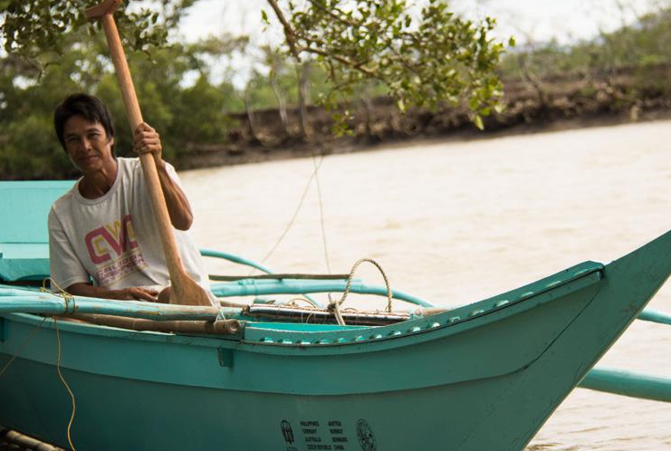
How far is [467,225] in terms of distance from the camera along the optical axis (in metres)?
27.3

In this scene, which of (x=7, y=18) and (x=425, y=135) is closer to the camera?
(x=7, y=18)

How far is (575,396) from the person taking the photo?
36.5 ft

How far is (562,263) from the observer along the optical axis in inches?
809

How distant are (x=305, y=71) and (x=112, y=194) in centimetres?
6487

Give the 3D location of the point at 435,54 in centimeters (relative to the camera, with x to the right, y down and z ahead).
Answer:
(57, -97, 1098)

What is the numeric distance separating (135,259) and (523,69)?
6329 centimetres

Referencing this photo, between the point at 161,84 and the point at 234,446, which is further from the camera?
the point at 161,84

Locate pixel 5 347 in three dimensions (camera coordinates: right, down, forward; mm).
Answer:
(-1333, 493, 7848)

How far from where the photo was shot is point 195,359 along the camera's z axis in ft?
20.4

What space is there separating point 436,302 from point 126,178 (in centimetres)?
964

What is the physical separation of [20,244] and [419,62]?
8.82 ft

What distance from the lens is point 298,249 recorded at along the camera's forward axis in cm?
2590

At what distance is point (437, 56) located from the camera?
10983 mm

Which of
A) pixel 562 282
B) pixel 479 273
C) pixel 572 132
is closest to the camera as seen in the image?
pixel 562 282

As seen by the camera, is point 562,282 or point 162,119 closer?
point 562,282

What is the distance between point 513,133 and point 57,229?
50.4 metres

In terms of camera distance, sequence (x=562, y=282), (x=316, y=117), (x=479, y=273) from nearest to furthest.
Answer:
(x=562, y=282) → (x=479, y=273) → (x=316, y=117)

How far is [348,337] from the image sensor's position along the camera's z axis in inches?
217

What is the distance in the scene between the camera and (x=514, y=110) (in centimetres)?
5716

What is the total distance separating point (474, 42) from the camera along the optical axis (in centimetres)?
1078

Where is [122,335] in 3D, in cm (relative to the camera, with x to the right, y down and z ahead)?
(-72, 37, 653)

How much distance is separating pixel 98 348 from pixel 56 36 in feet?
12.9
